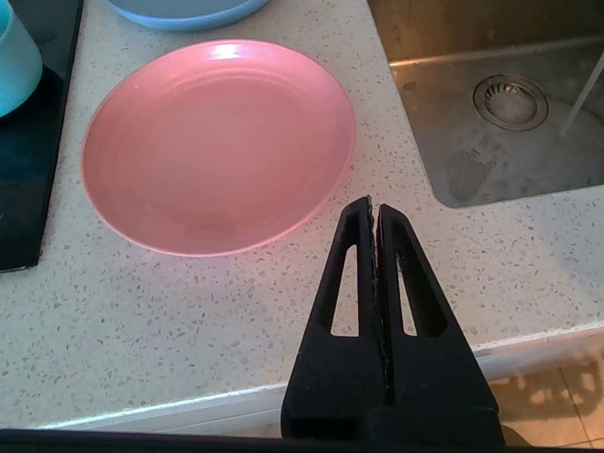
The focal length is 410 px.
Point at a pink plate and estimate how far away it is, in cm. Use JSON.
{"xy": [219, 144], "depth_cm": 34.4}
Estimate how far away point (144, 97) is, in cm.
35.8
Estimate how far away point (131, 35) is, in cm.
39.6
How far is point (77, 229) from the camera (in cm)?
30.7
